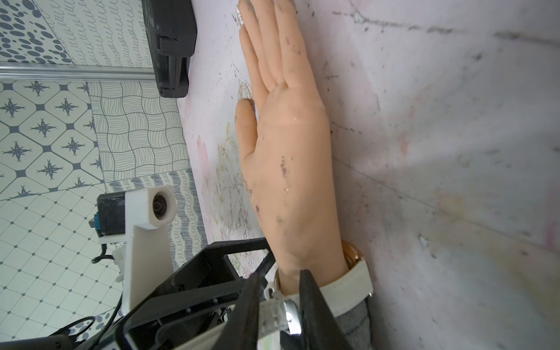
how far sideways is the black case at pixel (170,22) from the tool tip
17.2cm to the left
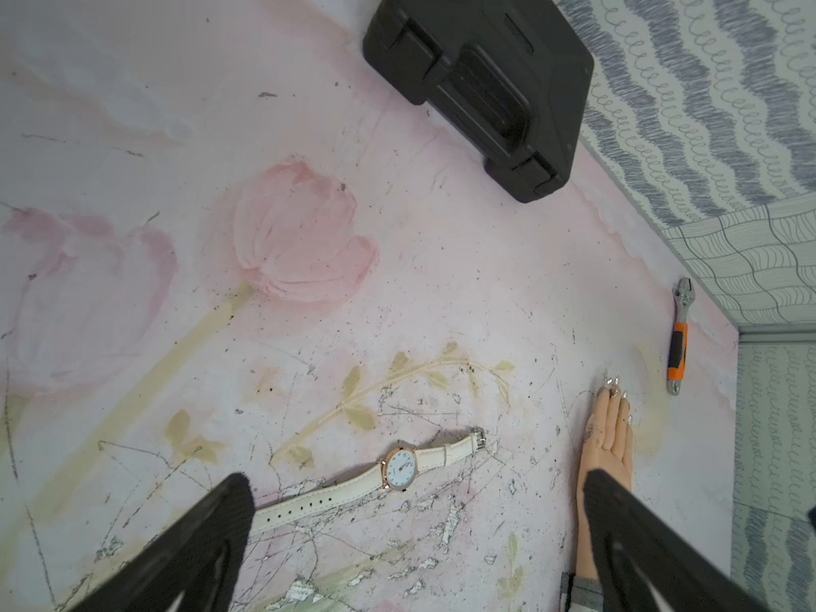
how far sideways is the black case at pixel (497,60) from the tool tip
7.2cm to the right
